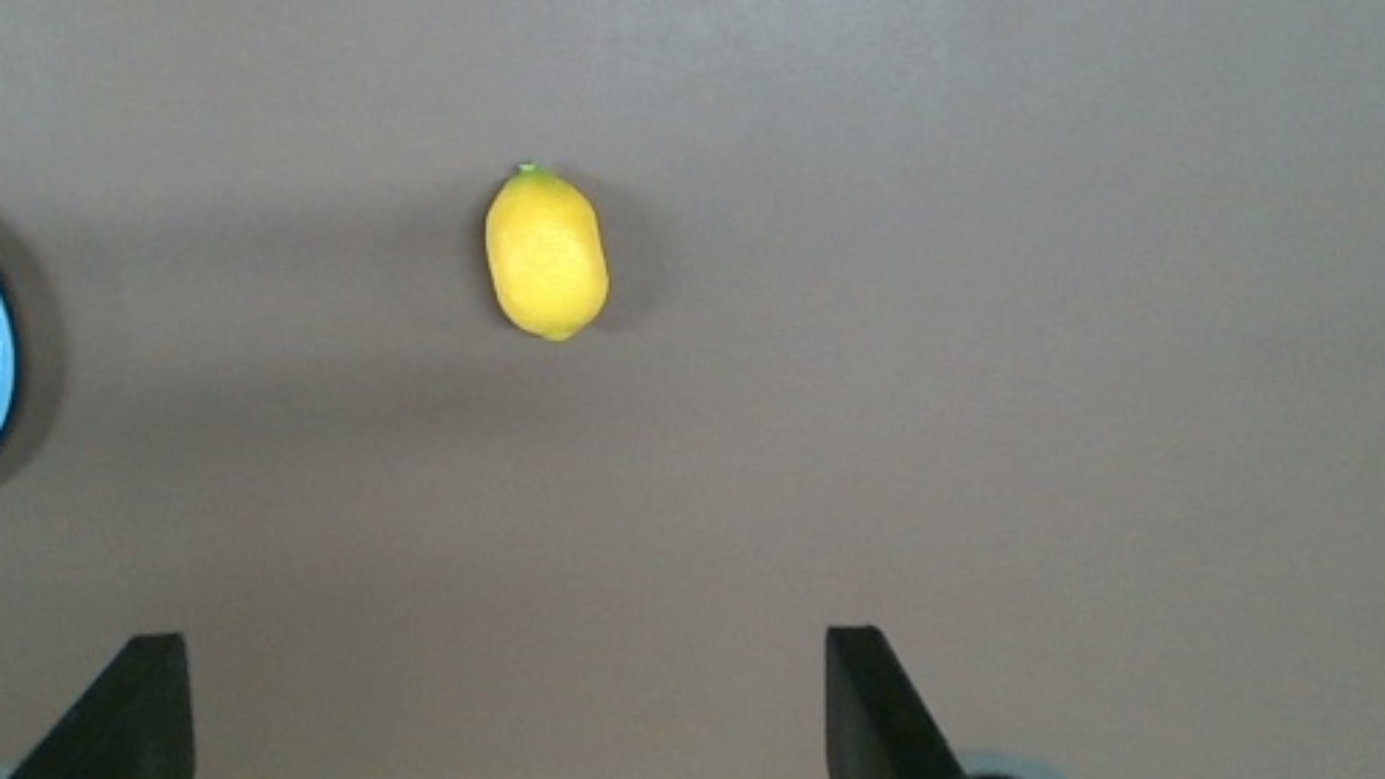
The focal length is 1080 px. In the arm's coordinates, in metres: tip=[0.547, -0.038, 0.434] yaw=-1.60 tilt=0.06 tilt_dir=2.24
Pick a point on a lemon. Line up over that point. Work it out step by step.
Lemon: pixel (548, 261)
Spot straight below the gripper: (585, 254)
Gap right in the image ≈ -0.019 m
Gap up in the image ≈ -0.003 m
Image right, in the arm's axes = (cos(yaw), sin(yaw)) = (cos(-1.60), sin(-1.60)) = (-0.029, -1.000)
Image up, in the arm's axes = (-sin(yaw), cos(yaw)) = (1.000, -0.029)
Move = gap right × image right + gap up × image up = -0.019 × (-0.029, -1.000) + (-0.003) × (1.000, -0.029) = (-0.002, 0.019) m
Goal = tip + move = (0.547, -0.038) + (-0.002, 0.019) = (0.545, -0.019) m
Length of the move = √((-0.002)² + 0.019²) = 0.019 m
Lined up before the move (within 0.02 m)? 0.019 < 0.02, so yes
